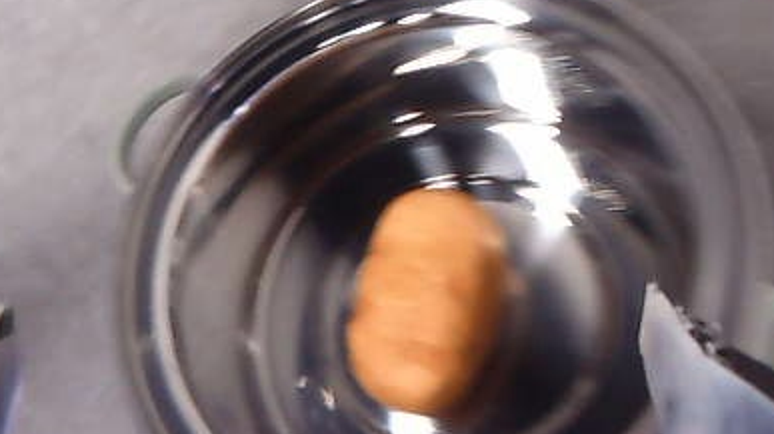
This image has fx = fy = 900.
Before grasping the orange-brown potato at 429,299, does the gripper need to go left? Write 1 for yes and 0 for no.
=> 0
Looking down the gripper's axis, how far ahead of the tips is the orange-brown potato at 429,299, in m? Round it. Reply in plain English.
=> Along where the gripper points, the separation between its tips and the orange-brown potato at 429,299 is 0.19m.
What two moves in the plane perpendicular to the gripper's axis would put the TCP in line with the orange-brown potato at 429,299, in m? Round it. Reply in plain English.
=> In the gripper frame, pointing the fingers straight at the orange-brown potato at 429,299 calls for a shift of 0.03m right and 0.10m down.
